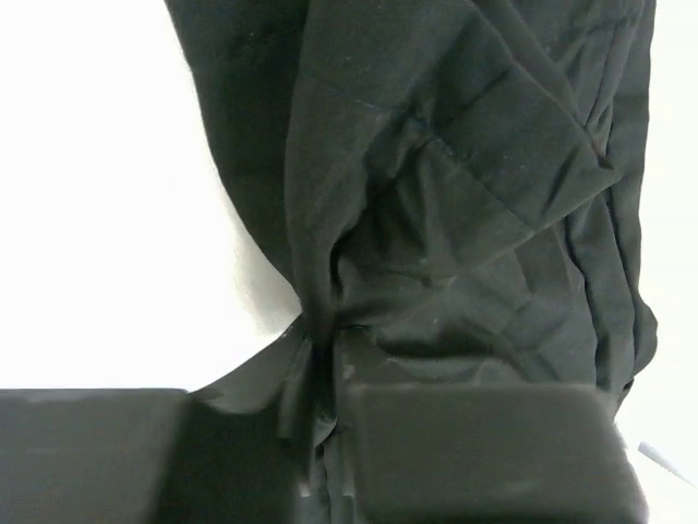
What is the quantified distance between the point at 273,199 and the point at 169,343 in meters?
0.053

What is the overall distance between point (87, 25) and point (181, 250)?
0.055 m

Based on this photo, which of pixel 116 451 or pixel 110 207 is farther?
pixel 110 207

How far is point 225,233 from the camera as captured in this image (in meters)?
0.126

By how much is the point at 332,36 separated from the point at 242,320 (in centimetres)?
9.0

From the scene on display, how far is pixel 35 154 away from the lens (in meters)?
0.092

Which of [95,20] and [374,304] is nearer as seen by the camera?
[95,20]

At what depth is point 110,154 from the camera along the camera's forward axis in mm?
100

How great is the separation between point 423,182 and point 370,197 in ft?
0.066

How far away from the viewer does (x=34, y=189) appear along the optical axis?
3.69 inches

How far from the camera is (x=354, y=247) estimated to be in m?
0.149

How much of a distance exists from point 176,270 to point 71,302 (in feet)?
0.085

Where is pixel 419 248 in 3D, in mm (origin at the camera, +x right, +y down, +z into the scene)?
(25, -7, 157)

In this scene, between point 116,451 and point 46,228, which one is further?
point 46,228

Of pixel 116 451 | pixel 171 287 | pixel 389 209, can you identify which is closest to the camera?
pixel 116 451

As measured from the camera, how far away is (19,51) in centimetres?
8.5

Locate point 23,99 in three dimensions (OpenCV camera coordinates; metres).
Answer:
(-0.069, -0.035, 0.088)

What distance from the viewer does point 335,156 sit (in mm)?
135

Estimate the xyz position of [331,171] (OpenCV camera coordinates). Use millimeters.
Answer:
(-7, -30, 135)

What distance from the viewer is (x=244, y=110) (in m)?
0.123

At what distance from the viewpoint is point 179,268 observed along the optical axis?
119 millimetres

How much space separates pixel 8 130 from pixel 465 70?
131 mm

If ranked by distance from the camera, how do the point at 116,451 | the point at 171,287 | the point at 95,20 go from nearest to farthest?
1. the point at 116,451
2. the point at 95,20
3. the point at 171,287
